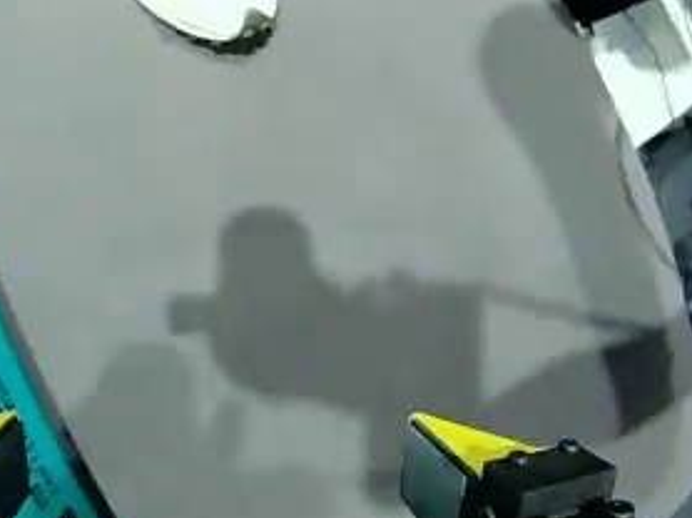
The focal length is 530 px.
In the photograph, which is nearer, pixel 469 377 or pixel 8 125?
pixel 8 125

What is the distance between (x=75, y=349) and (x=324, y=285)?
0.20m

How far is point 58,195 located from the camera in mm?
366

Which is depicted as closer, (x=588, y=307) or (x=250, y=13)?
(x=250, y=13)

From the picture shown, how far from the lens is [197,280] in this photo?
1.287ft

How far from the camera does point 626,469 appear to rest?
1.633 feet

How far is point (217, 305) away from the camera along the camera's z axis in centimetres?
39.6

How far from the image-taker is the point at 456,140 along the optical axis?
44.8cm

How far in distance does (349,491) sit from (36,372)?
0.28 meters

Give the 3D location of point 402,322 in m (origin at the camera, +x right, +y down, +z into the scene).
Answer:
(0.047, 0.052, 0.433)

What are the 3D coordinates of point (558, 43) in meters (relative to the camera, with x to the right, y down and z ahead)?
(0.229, -0.214, 0.482)

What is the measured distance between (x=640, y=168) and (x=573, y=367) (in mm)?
222

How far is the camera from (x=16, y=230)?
14.01 inches

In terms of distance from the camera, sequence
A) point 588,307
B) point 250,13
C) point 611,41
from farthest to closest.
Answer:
point 611,41
point 588,307
point 250,13

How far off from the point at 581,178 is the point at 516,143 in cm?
8.2

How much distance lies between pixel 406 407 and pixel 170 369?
7.75 inches

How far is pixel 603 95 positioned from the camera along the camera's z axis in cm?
49.4

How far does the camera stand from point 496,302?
1.491 ft

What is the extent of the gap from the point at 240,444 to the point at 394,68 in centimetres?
33.9

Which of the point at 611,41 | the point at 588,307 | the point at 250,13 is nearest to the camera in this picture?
the point at 250,13

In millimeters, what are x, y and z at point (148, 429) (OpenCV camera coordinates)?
(-151, 137, 380)

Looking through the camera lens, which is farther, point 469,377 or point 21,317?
point 469,377

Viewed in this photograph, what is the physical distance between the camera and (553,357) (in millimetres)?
470
